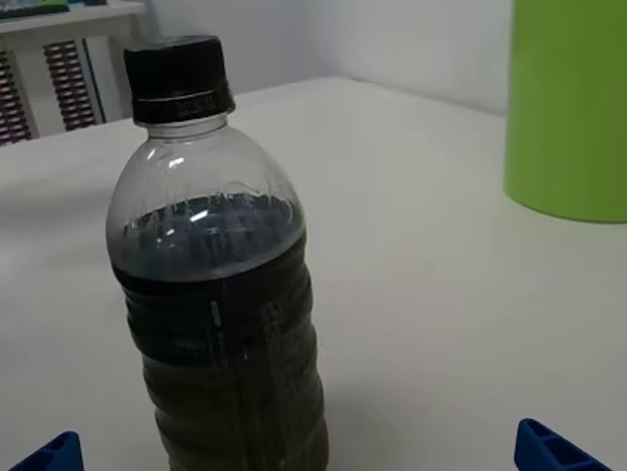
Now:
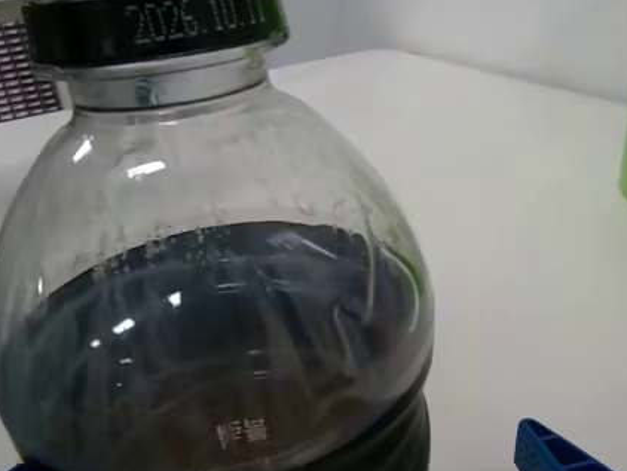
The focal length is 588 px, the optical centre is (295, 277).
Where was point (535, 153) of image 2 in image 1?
[444, 159]
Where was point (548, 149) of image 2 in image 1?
[455, 155]
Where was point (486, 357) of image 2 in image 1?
[388, 297]
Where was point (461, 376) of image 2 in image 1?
[369, 309]
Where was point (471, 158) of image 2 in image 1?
[394, 164]
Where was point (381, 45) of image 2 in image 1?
[328, 74]
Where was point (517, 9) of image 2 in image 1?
[436, 43]
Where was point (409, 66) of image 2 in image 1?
[351, 91]
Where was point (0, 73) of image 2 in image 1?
out of view
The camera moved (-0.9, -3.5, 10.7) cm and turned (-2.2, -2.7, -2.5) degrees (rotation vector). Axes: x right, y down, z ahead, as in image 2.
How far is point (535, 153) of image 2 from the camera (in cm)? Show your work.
Same point in image 1: (444, 159)
Lens distortion: small
Corrected for the turn = (444, 159) rotated by (2.2, 2.7, 2.5) degrees = (481, 141)
Parallax in x = 481 - 535 = -54 px
Pixels from centre = 481 - 295 = 186 px
Depth = (focal length × move right - pixels from centre × move ahead) / parallax = (588 × (-0.9) - 186 × 10.7) / (-54) = (-529.2 - 1990.2) / (-54) = -2519.4 / (-54) = 46.7 cm
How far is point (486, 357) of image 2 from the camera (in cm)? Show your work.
Same point in image 1: (388, 297)
Lens distortion: small
Corrected for the turn = (388, 297) rotated by (2.2, 2.7, 2.5) degrees = (416, 279)
Parallax in y = 279 - 357 = -78 px
Pixels from centre = 279 - 277 = 2 px
Depth = (focal length × move down - pixels from centre × move ahead) / parallax = (588 × (-3.5) - 2 × 10.7) / (-78) = (-2058 - 21.4) / (-78) = -2079.4 / (-78) = 26.7 cm
